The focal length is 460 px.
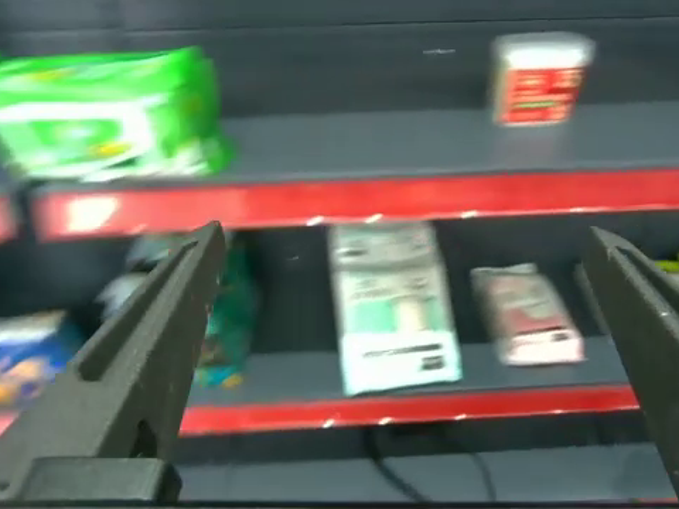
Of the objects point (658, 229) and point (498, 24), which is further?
point (658, 229)

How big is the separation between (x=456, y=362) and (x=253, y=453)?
0.653 metres

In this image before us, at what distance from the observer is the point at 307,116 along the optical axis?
53.4cm

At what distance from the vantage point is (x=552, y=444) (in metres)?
1.049

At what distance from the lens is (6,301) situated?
0.882 m

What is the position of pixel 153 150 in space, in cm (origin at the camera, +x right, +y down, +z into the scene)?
(-16.0, -9.0, 41.1)

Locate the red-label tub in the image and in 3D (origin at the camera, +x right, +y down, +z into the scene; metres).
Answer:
(539,78), at (0.200, -0.175, 0.449)

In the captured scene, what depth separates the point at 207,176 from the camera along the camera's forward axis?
0.437 metres

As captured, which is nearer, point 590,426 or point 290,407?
point 290,407

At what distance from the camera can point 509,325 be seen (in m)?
0.754

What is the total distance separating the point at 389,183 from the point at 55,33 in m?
0.549

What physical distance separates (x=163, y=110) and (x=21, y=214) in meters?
0.187

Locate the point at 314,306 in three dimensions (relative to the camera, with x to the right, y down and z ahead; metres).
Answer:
(-0.045, 0.098, 0.880)

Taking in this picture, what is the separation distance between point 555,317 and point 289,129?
541mm

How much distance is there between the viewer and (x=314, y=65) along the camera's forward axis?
66.0cm

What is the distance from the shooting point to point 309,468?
3.578ft

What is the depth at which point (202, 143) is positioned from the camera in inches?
16.74
